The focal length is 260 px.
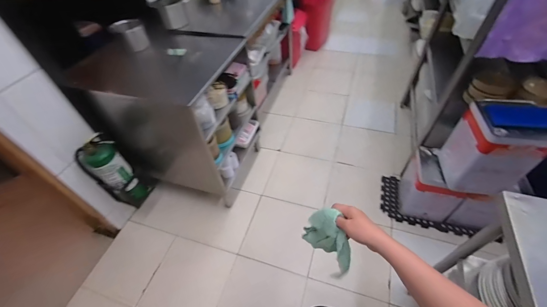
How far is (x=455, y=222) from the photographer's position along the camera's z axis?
148.6cm

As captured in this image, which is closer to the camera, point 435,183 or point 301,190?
point 435,183

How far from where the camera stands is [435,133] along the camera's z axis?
137.5 centimetres

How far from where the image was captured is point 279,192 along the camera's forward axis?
166.1cm

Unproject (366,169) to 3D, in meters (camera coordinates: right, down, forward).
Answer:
(0.615, 0.108, 1.695)

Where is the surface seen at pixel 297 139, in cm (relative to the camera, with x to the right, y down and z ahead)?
(17.8, -10.1, 189.7)

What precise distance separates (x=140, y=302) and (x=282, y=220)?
85.6cm

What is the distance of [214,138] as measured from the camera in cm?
133.7

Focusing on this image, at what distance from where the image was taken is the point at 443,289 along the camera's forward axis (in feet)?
1.270

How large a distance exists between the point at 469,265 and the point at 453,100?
811 mm

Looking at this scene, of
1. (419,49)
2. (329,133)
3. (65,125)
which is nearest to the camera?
(65,125)

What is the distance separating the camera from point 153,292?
1327 millimetres

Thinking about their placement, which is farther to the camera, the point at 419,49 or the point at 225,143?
the point at 419,49

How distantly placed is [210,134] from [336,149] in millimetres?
938

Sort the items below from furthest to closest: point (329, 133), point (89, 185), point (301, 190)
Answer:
1. point (329, 133)
2. point (301, 190)
3. point (89, 185)

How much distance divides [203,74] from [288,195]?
980mm

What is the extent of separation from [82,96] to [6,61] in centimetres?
26.1

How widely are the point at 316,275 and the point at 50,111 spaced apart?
146.2cm

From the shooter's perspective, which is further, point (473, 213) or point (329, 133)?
point (329, 133)

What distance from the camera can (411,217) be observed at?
1.535 metres

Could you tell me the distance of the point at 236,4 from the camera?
196.3 cm

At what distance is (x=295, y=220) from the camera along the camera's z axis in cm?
156.6

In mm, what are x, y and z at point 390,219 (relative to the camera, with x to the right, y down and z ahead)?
(705, 400, 1541)
